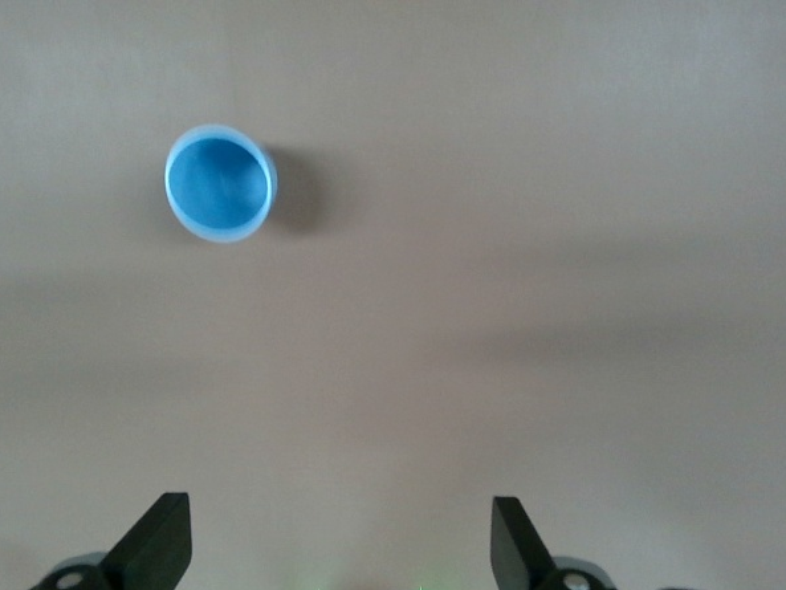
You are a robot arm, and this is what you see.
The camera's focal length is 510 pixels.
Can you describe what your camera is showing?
A blue cup sits on a plain greyish-beige surface, with my two dark gripper fingers visible at the bottom edge.

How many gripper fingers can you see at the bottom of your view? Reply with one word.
Two

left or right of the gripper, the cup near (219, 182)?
left

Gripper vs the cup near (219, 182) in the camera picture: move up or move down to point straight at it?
up

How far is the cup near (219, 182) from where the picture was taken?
about 470 millimeters

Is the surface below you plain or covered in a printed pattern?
Plain, no printed pattern

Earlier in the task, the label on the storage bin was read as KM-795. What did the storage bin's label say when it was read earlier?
The storage bin's label said KM-795.

